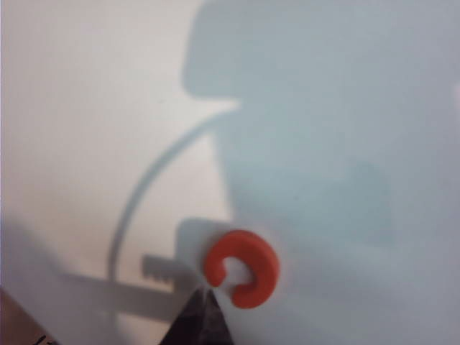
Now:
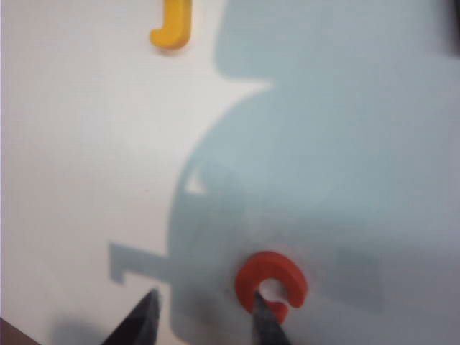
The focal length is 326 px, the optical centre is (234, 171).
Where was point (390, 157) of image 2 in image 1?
[446, 160]
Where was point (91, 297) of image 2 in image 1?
[39, 201]
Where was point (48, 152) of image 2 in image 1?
[45, 15]
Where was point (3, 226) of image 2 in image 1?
out of view
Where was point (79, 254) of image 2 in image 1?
[41, 149]
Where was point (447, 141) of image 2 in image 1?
out of view
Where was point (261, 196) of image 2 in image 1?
[294, 155]
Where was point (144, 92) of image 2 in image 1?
out of view
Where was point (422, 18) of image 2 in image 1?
out of view
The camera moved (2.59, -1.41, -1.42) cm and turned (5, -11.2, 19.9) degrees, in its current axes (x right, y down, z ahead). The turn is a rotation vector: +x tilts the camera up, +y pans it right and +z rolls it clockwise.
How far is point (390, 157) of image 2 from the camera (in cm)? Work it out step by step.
In image 1: (446, 160)
Lens distortion: small
With the camera's turn undone = (446, 160) rotated by (-5, 11.2, -19.9) degrees = (532, 94)
Shift in x = 532 - 390 = 142 px
Pixels from centre = 532 - 234 = 298 px
Depth = (focal length × move right - pixels from centre × move ahead) / shift = (326 × 2.59 - 298 × (-1.42)) / 142 = (844.34 - (-423.16)) / 142 = 1267.5 / 142 = 8.9 cm
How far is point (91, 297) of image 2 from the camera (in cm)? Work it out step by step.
In image 1: (39, 201)
Lens distortion: small
With the camera's turn undone = (39, 201) rotated by (-5, 11.2, -19.9) degrees = (138, 276)
Shift in x = 138 - 91 = 47 px
Pixels from centre = 138 - 234 = -96 px
Depth = (focal length × move right - pixels from centre × move ahead) / shift = (326 × 2.59 - (-96) × (-1.42)) / 47 = (844.34 - 136.32) / 47 = 708.02 / 47 = 15.1 cm
